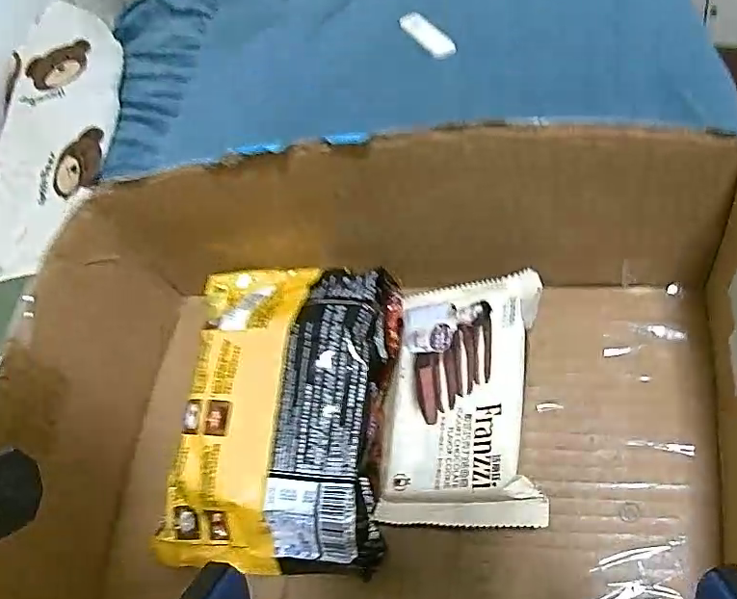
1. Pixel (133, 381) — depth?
0.365 m
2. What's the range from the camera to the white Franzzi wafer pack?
0.276 m
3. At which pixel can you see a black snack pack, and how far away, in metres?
(330, 414), 0.286 m
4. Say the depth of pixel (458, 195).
0.283 m
